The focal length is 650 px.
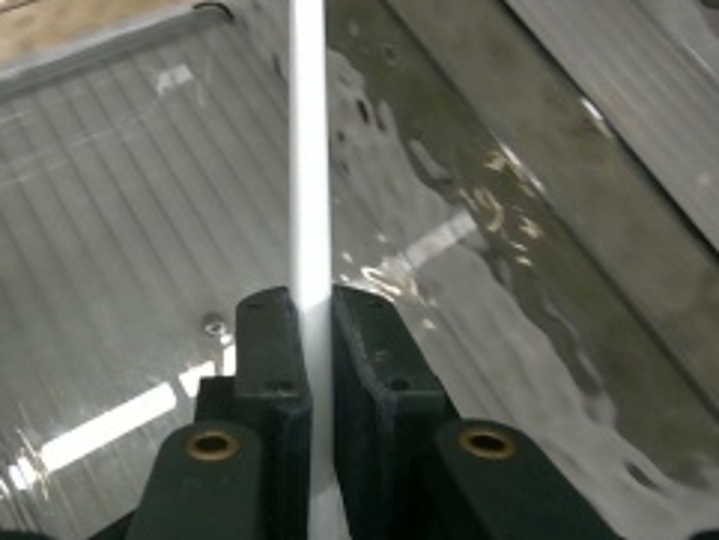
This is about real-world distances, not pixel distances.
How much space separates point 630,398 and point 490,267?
53 millimetres

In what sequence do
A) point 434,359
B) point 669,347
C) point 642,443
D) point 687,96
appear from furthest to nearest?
1. point 687,96
2. point 434,359
3. point 642,443
4. point 669,347

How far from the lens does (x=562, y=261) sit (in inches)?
7.12

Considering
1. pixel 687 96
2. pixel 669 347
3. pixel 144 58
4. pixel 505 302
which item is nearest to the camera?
pixel 669 347

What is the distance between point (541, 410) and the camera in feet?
0.711

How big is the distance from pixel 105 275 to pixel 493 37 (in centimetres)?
14.6

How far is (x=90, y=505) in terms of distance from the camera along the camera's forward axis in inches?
7.16

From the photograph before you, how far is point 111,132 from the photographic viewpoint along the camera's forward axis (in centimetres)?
23.5

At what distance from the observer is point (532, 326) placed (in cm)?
20.2

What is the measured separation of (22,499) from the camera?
17.6 cm

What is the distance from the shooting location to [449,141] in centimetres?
19.6

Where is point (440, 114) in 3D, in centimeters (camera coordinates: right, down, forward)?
(2.2, -4.4, 19.4)

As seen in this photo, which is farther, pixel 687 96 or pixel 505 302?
pixel 687 96

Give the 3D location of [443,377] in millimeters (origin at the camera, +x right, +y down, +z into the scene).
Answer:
(28, 37, 229)

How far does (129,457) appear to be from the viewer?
0.191 m

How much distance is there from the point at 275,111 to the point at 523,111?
9.6 centimetres

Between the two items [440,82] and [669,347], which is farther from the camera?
[440,82]

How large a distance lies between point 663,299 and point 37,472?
0.191 metres

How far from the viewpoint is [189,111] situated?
0.248 m

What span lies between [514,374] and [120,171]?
15.5 centimetres

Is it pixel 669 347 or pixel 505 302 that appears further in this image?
pixel 505 302

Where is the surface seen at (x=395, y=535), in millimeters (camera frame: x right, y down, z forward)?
(4, 29, 70)

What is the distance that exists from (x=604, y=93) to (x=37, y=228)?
24.3 centimetres
